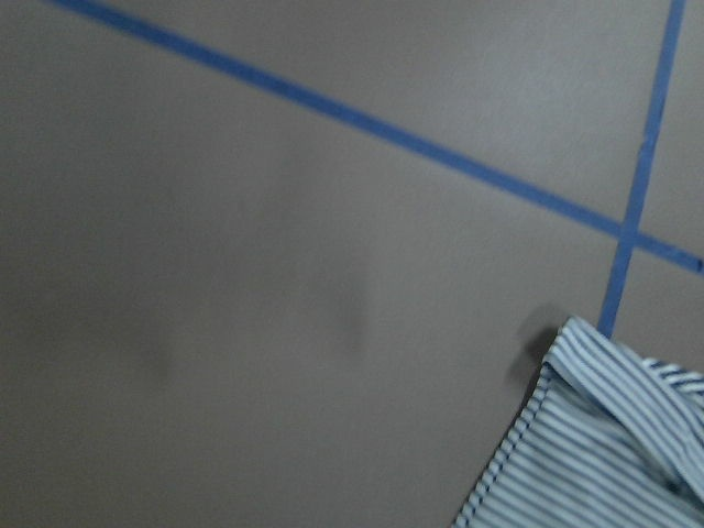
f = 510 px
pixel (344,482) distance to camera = 244 mm
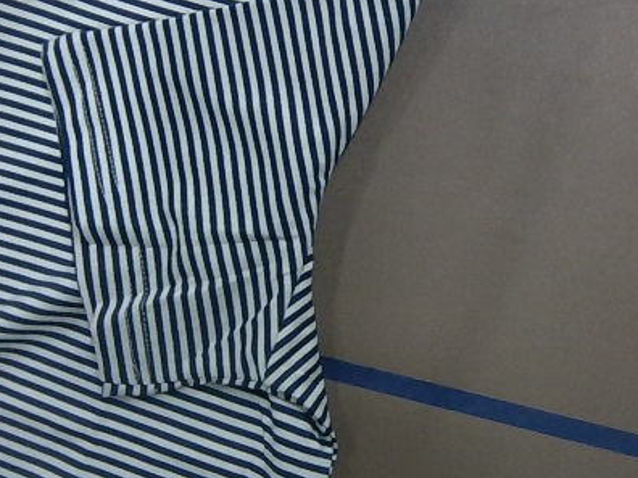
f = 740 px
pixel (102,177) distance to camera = 337 mm
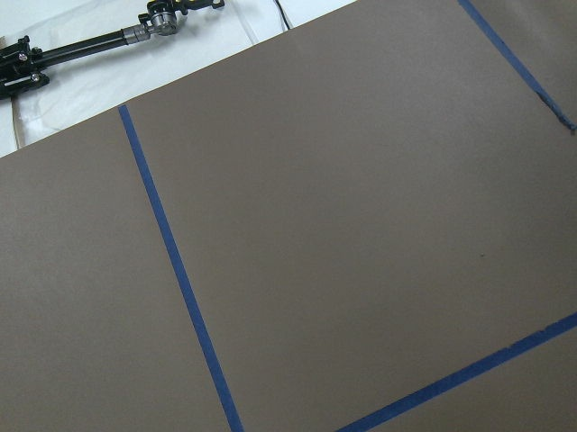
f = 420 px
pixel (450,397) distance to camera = 343 mm
